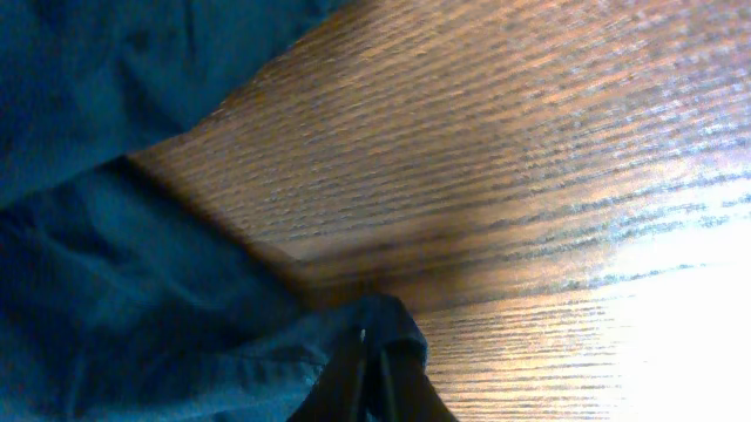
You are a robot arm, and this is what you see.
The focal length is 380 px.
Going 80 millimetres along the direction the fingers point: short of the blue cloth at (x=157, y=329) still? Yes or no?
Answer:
no
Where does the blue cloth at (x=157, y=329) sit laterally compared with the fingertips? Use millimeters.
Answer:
left 82 millimetres
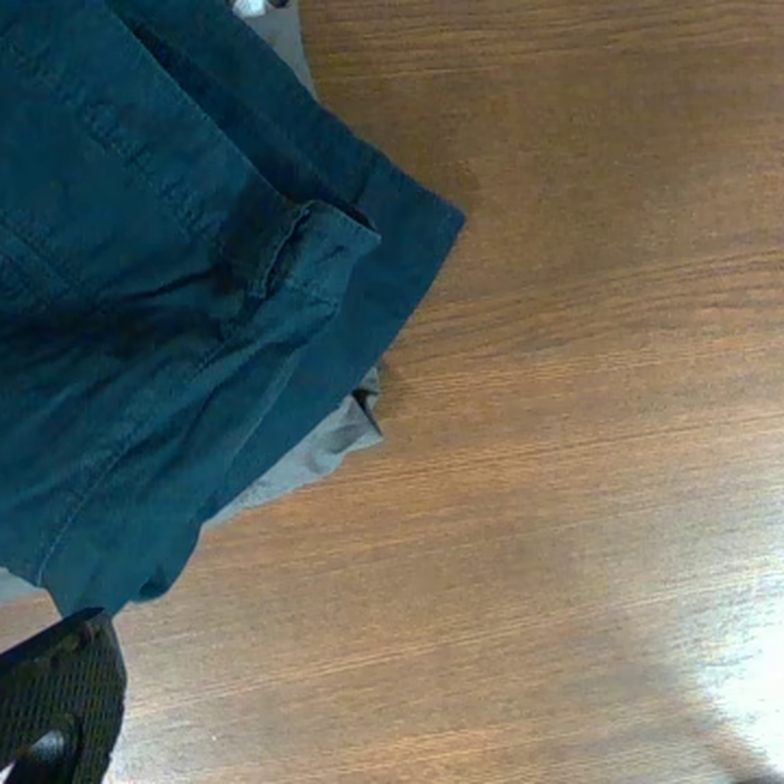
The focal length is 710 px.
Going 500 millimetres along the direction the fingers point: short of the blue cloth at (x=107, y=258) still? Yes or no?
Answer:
no
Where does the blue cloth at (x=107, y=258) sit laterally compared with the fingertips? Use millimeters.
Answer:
left 157 millimetres
